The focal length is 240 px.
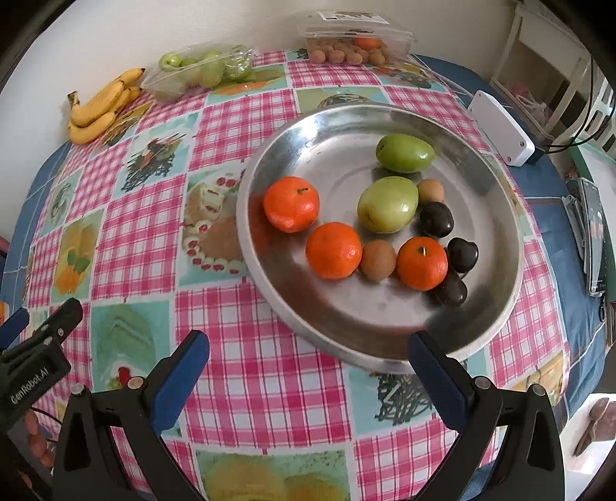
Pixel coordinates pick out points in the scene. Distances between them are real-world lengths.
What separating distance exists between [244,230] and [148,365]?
135mm

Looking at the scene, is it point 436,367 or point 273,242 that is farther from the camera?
point 273,242

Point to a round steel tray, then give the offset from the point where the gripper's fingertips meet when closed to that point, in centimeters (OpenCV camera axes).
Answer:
(346, 127), offset (3.6, -16.6, 6.5)

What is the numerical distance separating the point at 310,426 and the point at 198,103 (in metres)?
0.38

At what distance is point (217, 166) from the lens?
204 millimetres

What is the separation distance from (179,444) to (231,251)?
0.16 meters

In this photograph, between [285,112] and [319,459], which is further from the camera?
[285,112]

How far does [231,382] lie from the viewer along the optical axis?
14.2cm

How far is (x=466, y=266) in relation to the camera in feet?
0.47

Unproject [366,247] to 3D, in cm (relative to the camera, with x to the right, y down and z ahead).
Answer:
(3.9, -1.1, 15.0)

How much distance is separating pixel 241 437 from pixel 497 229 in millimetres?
260

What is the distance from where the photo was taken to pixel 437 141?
18.3cm

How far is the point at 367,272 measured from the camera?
0.493ft

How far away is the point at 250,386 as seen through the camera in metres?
0.14

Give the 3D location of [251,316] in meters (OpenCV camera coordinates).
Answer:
(-0.039, 0.036, 0.158)

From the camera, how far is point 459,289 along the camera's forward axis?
137 millimetres

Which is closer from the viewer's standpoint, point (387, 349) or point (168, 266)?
point (387, 349)

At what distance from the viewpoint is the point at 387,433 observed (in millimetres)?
123
